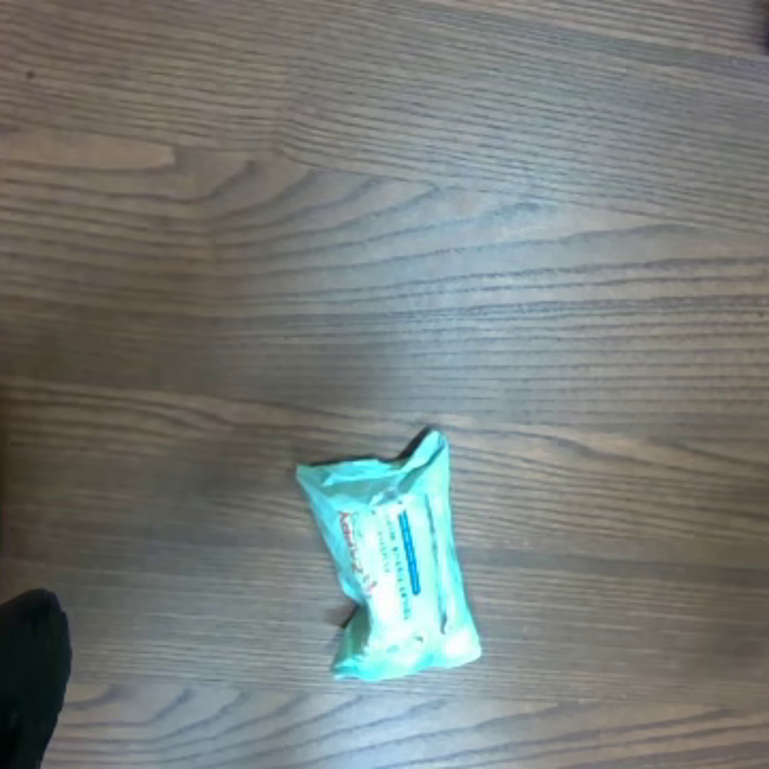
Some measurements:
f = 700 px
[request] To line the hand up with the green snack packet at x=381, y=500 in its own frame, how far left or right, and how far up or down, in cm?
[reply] left 2.2 / down 13.3
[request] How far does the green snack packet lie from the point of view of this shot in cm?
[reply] 35.0
